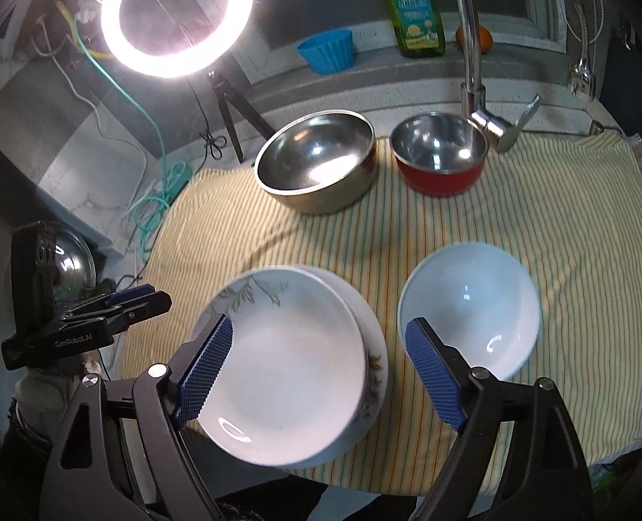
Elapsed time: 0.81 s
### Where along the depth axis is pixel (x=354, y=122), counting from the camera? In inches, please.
10.9

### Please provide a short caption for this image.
Robotic grippers above kitchen dishes

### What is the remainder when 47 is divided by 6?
The remainder is 5.

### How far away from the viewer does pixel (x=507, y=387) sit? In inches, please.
2.5

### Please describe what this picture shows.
The picture shows black grippers with blue ribbed pads in front of several bowls and plates laid out on a cloth beside a tap.

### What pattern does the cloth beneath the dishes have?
The cloth has a pattern of narrow stripes.

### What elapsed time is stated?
0.81 s

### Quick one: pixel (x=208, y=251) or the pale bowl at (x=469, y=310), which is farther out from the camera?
pixel (x=208, y=251)

